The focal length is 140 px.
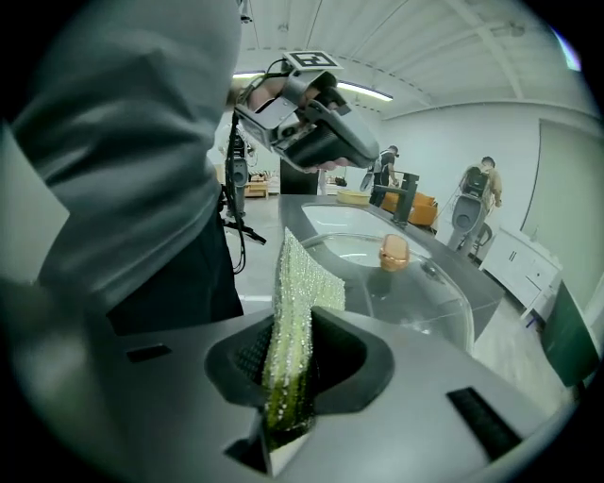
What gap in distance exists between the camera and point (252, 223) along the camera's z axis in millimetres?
2434

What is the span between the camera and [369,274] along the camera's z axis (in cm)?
21.9

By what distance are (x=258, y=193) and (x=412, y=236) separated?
3844mm

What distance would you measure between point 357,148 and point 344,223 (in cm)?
51.3

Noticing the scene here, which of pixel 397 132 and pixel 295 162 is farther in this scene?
pixel 397 132

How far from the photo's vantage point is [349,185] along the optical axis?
14.309 feet

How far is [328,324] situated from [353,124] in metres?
0.197

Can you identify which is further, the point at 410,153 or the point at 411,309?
the point at 410,153

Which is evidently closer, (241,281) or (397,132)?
(241,281)

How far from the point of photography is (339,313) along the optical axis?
0.274 feet

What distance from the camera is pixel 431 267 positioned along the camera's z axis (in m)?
0.234

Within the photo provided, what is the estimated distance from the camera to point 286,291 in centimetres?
9.8

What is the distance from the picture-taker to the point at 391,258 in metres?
0.143

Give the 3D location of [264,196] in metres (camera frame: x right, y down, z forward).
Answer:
(-1.027, -1.167, 3.800)

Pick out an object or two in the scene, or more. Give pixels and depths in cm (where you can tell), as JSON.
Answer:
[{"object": "sponge", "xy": [294, 312]}, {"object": "lid", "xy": [415, 293], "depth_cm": 18.1}]

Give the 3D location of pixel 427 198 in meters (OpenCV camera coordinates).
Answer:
(2.680, -0.856, 2.398)

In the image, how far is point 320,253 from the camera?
270 millimetres

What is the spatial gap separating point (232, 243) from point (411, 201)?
190.4cm
